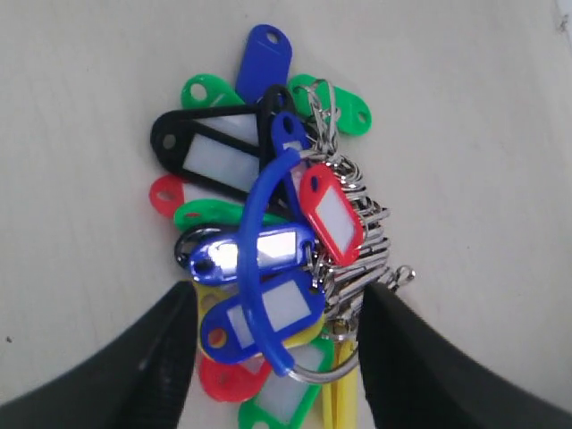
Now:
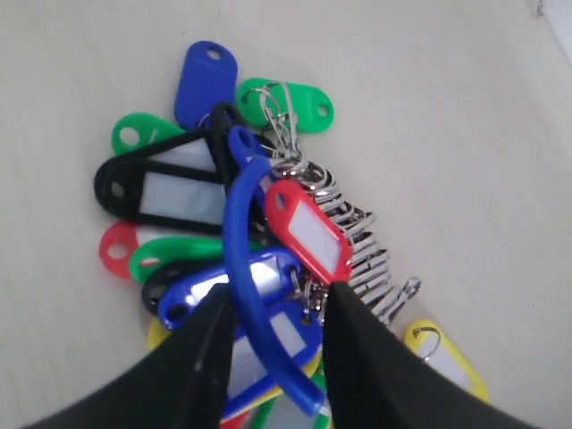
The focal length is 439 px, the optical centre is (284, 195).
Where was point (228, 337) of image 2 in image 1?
on the gripper
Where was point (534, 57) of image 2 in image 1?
[547, 73]
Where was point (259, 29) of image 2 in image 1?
[309, 23]
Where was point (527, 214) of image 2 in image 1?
[520, 218]
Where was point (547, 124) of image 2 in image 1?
[549, 138]
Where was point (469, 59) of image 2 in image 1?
[490, 69]
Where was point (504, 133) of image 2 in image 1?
[511, 143]
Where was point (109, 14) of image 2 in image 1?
out of view
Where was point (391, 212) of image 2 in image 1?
[405, 205]
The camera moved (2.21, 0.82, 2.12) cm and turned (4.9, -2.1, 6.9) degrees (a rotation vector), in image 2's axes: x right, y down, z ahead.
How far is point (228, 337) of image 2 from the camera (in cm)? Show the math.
Match in image 1: it moves with the camera, so can't triangulate
Depth by eye ~ 9.9 cm
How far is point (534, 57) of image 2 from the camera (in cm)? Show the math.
Match in image 1: (547, 73)
Lens distortion: small
With the camera's turn undone = (547, 73) rotated by (-4.9, 2.1, -6.9) degrees = (548, 79)
Disparity in y = 79 - 57 = 22 px
Pixels from centre = 79 - 195 = -116 px
Depth = (focal length * move down - pixels from centre * move ahead) / disparity = (439 * 0.82 - (-116) * 2.12) / 22 = (359.98 - (-245.92)) / 22 = 605.9 / 22 = 27.5 cm
